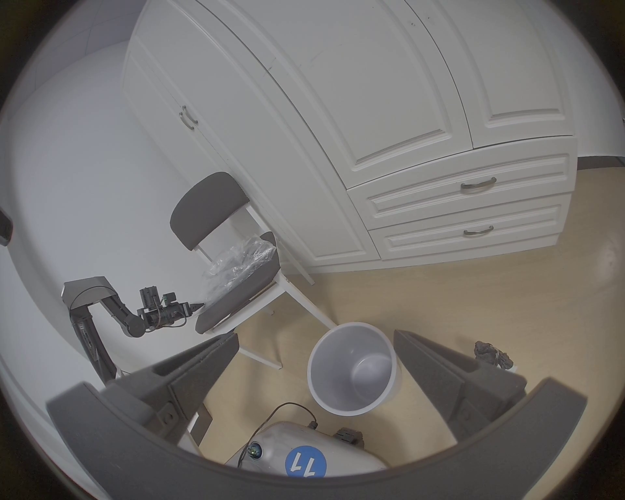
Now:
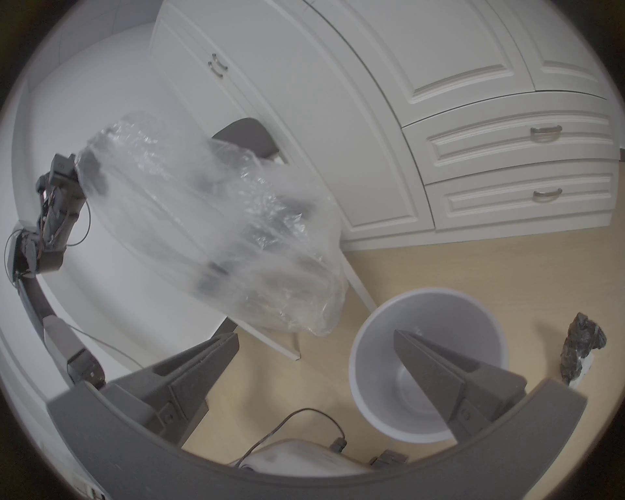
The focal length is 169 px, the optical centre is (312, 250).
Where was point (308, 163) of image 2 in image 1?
[275, 210]
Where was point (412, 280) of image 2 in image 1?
[364, 301]
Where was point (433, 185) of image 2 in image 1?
[375, 230]
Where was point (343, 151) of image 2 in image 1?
[302, 204]
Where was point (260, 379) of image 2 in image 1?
[252, 387]
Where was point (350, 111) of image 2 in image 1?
[305, 175]
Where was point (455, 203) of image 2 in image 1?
[395, 242]
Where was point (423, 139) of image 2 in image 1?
[364, 199]
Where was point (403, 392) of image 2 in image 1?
[356, 387]
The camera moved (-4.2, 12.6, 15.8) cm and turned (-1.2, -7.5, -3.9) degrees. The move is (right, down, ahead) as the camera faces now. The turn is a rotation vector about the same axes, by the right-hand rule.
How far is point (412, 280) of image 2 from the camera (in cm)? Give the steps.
Same point in image 1: (364, 301)
Lens distortion: too large to triangulate
Estimated depth ≈ 53.5 cm
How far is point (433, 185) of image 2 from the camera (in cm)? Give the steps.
Same point in image 1: (375, 230)
Lens distortion: too large to triangulate
Estimated depth ≈ 42.4 cm
